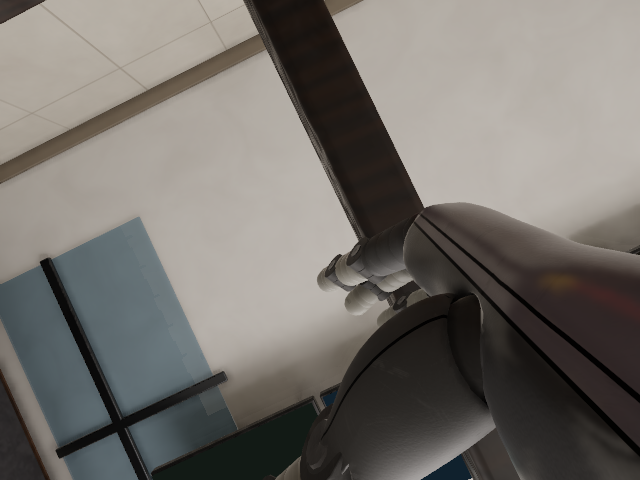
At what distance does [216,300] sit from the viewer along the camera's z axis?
2.081m

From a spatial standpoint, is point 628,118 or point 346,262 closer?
point 346,262

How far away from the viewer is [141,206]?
82.84 inches

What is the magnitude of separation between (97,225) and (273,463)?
1590 millimetres

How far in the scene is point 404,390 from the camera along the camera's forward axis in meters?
0.074

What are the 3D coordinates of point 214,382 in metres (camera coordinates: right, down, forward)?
(-0.581, 0.785, 2.049)

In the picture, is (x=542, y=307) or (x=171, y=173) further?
(x=171, y=173)

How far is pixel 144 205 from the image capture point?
2103 millimetres

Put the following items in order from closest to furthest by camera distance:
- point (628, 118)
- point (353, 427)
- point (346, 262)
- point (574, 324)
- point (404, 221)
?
point (574, 324)
point (353, 427)
point (404, 221)
point (346, 262)
point (628, 118)

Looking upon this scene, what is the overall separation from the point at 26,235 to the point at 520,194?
2.779 metres

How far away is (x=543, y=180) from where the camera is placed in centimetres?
199.8

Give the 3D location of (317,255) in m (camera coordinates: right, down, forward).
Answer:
(-0.014, 0.086, 2.055)

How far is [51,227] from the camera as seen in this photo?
83.82 inches

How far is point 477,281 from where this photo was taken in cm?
7.6

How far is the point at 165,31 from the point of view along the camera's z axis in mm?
1731

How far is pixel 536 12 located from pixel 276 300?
2104 mm

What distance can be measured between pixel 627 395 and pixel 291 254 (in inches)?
79.86

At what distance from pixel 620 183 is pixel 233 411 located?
2434 mm

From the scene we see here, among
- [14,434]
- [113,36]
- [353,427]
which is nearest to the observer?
[353,427]

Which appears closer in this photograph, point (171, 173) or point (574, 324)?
point (574, 324)

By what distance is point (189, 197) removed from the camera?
6.860 feet

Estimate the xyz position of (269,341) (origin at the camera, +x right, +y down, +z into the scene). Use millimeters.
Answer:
(-281, 564, 2065)

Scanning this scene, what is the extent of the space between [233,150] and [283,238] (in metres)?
0.567
